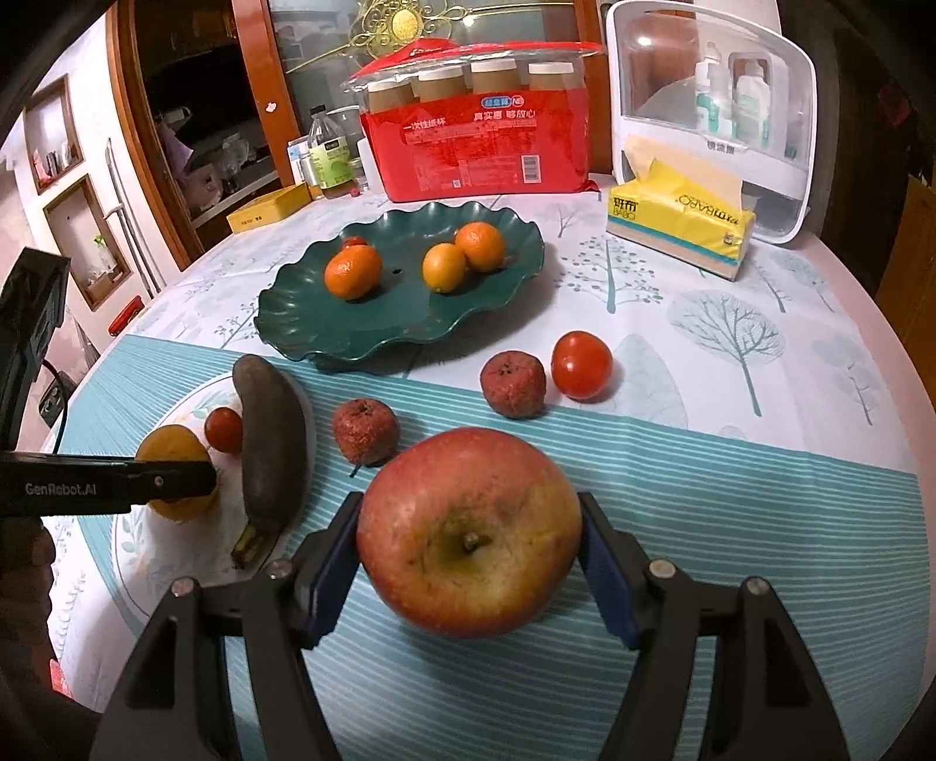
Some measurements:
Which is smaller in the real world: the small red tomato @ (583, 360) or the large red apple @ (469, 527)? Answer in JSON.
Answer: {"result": "small red tomato"}
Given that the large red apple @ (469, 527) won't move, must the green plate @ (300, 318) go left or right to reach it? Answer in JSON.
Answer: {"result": "right"}
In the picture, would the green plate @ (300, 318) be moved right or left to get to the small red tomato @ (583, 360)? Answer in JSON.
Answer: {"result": "right"}
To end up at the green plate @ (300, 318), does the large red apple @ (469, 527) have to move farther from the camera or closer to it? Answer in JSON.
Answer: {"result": "farther"}
